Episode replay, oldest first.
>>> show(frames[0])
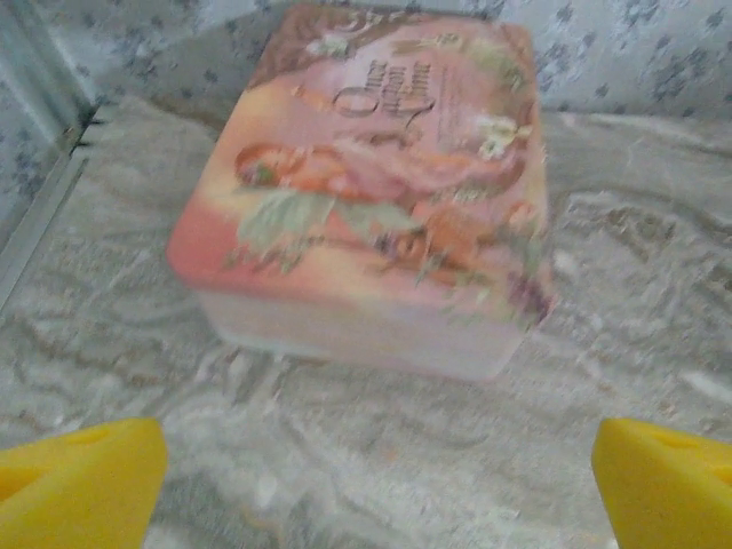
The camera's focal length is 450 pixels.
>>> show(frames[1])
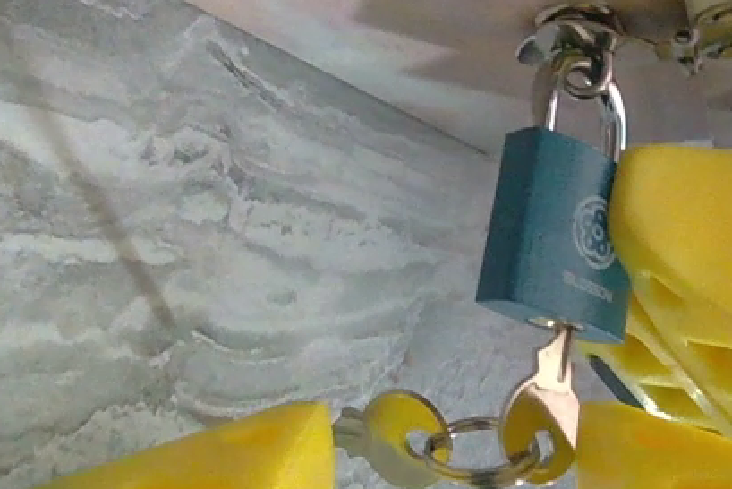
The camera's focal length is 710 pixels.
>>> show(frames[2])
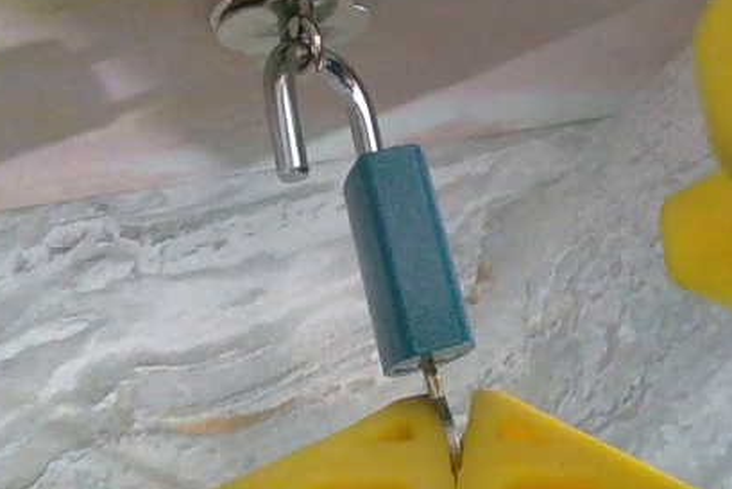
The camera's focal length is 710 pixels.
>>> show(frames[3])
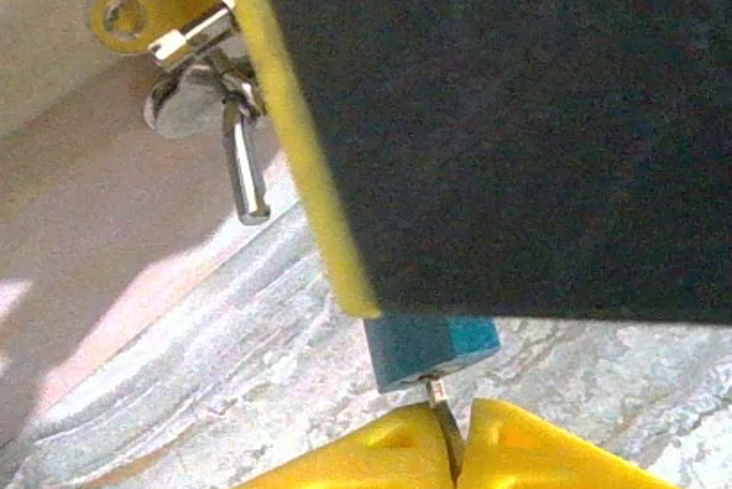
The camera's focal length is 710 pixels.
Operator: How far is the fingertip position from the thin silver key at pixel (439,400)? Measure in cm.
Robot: 0.8 cm
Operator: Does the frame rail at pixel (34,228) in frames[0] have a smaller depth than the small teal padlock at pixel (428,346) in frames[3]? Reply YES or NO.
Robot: NO
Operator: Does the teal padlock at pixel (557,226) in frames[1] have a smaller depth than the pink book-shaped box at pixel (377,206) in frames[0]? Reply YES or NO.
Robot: YES
